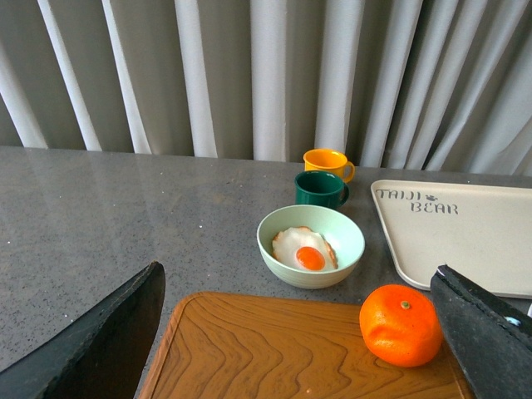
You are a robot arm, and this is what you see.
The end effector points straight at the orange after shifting 10.9 cm to the right and 16.5 cm down.
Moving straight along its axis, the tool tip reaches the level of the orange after 11.9 cm.
